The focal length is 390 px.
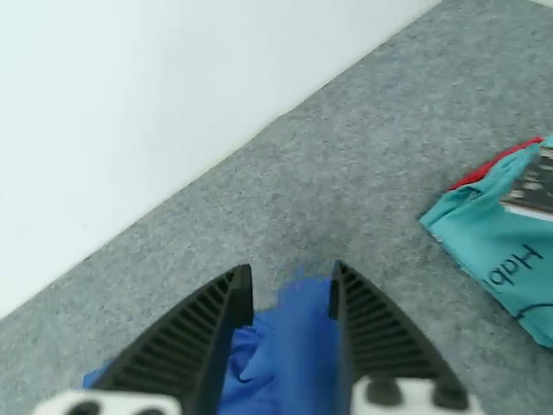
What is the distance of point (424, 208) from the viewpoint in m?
0.364

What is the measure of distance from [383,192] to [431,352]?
0.980 feet

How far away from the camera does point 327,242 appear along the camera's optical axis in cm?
35.8

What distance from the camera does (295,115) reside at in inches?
16.37

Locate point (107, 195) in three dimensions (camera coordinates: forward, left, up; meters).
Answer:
(0.418, 0.170, 0.008)

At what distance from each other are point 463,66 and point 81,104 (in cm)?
39.8

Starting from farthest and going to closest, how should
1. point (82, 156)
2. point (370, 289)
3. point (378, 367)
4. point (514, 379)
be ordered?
point (82, 156), point (514, 379), point (370, 289), point (378, 367)

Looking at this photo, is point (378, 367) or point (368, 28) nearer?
point (378, 367)

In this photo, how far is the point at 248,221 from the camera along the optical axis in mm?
372

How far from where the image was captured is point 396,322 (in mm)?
98

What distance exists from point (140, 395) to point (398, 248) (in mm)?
310

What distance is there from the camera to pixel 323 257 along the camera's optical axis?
0.353 m

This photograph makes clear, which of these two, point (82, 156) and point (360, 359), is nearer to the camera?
point (360, 359)

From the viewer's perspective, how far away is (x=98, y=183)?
0.417 m

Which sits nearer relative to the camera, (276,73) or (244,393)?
(244,393)

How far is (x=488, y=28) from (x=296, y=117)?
0.243m

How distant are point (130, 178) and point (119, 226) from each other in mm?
53

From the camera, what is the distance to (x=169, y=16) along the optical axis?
1.237 feet

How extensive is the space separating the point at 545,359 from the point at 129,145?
1.402ft

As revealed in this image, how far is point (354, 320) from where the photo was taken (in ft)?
0.331

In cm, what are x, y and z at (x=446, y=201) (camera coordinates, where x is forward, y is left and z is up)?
(33.4, -15.1, 0.2)

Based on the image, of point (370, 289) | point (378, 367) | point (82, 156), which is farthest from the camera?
point (82, 156)

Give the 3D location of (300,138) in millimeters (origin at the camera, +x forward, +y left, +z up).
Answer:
(404, -33, 66)
